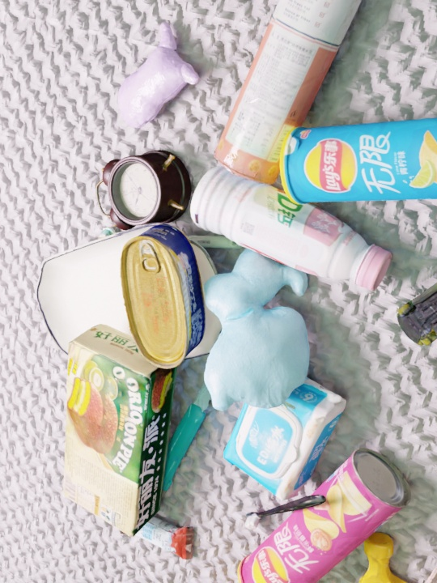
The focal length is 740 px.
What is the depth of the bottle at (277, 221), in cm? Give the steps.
Edges: (195, 187), (386, 272)
True size ≈ 20.5 cm
Apparent size = √((386 - 195)² + (272 - 187)²) = 209 px
Depth = focal length × true size / apparent size = 740 × 20.5 / 209 = 72.6 cm
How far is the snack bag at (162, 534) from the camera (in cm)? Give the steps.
Edges: (138, 531), (191, 557)
True size ≈ 7.5 cm
Apparent size = √((191 - 138)² + (557 - 531)²) = 59 px
Depth = focal length × true size / apparent size = 740 × 7.5 / 59 = 94.1 cm
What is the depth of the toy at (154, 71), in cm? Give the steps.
Edges: (118, 123), (191, 64)
True size ≈ 10.0 cm
Apparent size = √((191 - 118)² + (123 - 64)²) = 94 px
Depth = focal length × true size / apparent size = 740 × 10.0 / 94 = 78.7 cm
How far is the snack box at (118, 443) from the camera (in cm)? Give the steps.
Edges: (123, 333), (108, 523)
True size ≈ 22.6 cm
Apparent size = √((123 - 108)² + (523 - 333)²) = 191 px
Depth = focal length × true size / apparent size = 740 × 22.6 / 191 = 87.6 cm
